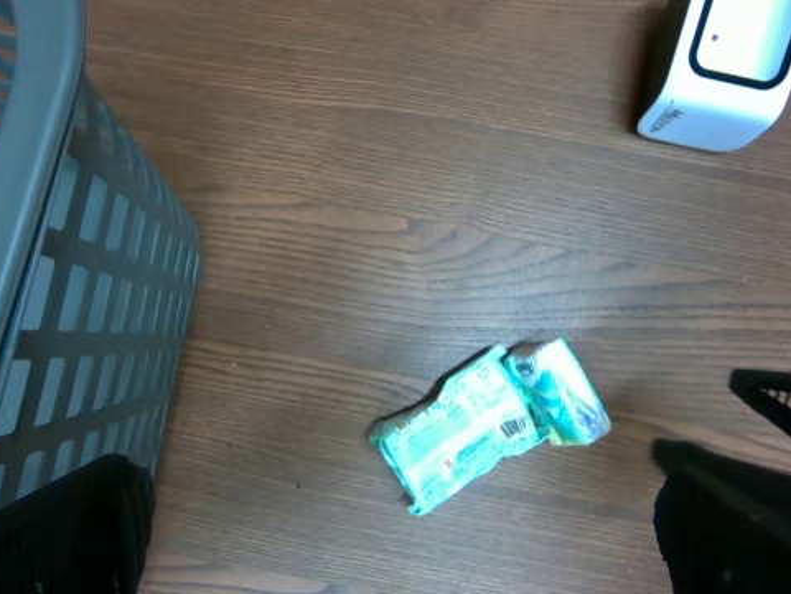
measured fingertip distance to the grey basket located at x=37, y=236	13.2 centimetres
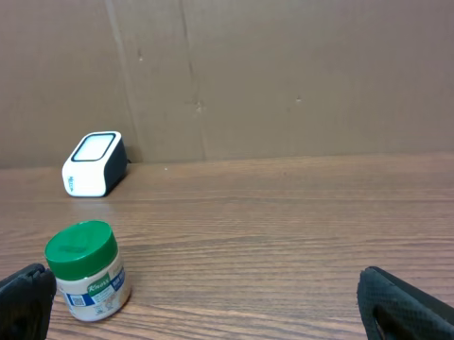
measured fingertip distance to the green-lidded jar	23.7 centimetres
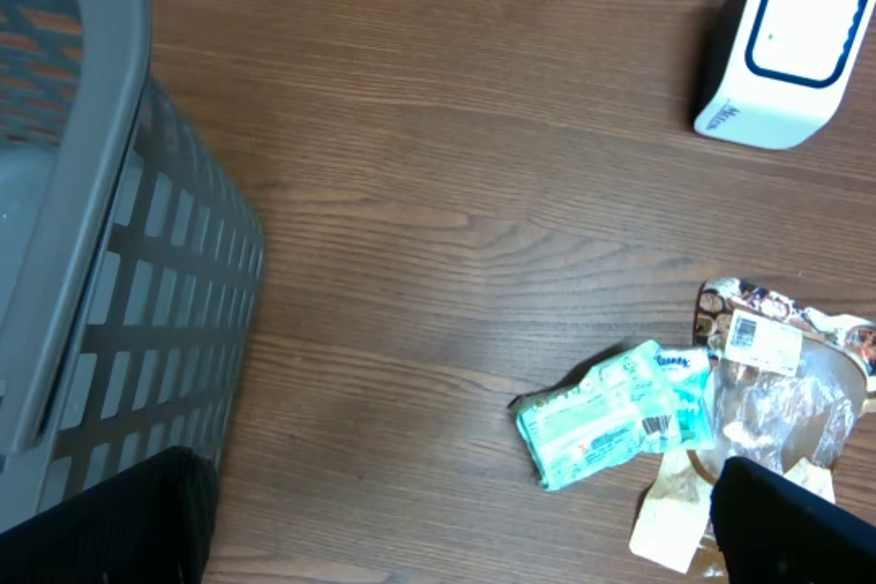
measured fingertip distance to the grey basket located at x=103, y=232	13.2 centimetres
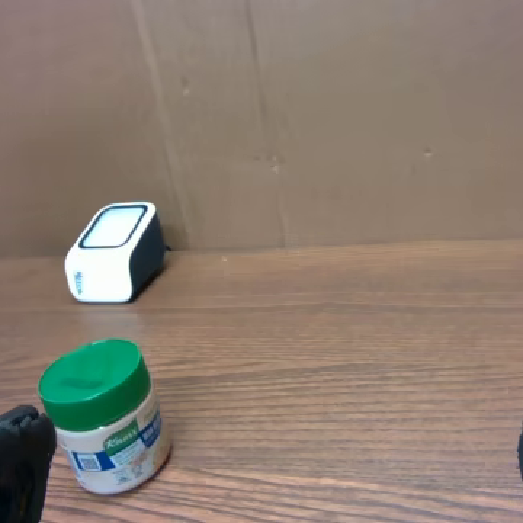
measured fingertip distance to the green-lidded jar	23.6 centimetres
